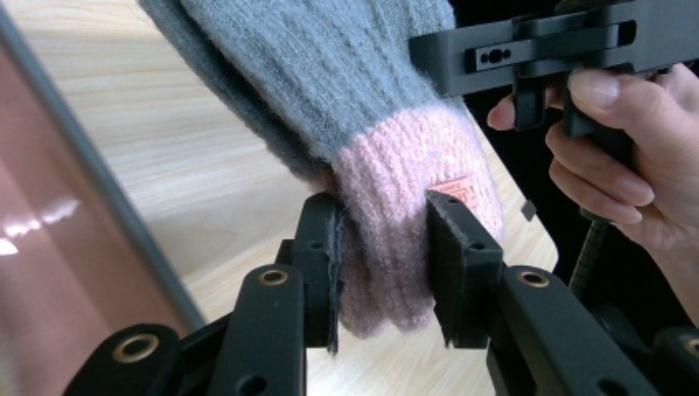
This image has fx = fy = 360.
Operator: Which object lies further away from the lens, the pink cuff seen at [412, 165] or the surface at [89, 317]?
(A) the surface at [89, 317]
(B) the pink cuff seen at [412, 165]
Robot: A
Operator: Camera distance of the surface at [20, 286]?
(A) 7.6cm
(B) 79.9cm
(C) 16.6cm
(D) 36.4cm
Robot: C
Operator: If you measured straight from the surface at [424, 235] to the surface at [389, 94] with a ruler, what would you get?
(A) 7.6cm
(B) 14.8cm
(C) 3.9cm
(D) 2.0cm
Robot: C
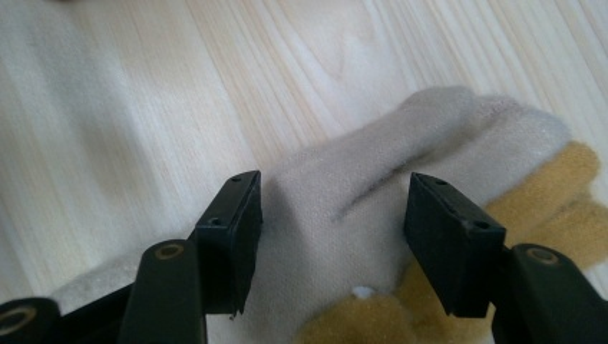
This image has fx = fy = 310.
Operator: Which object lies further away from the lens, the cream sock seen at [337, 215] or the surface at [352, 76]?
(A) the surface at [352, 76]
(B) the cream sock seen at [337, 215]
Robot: A
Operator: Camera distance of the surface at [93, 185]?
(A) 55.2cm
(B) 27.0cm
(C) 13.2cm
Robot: C
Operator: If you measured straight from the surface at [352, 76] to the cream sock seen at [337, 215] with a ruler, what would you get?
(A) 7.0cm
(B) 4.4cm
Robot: A
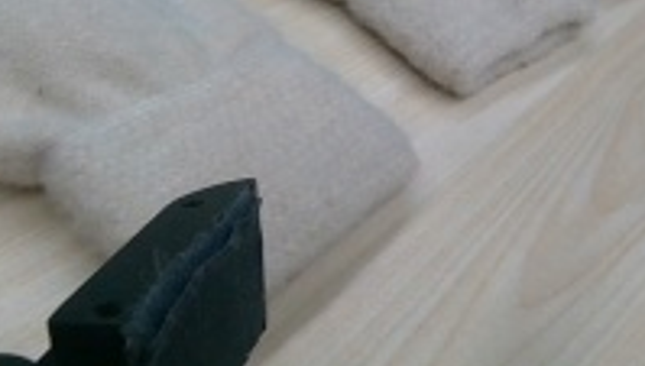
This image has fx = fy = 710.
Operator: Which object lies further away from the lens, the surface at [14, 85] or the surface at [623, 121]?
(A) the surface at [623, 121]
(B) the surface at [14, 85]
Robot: A
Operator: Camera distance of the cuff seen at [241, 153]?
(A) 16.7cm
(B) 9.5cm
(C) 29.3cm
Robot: A
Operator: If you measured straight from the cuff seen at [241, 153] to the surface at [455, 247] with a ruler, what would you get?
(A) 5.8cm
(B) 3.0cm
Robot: A
